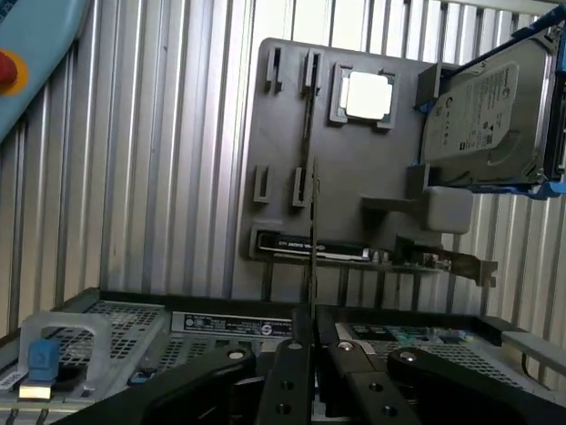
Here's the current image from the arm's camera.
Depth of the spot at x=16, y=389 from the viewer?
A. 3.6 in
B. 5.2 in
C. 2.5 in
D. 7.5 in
D

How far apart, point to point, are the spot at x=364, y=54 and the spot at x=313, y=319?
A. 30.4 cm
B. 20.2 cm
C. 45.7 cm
A

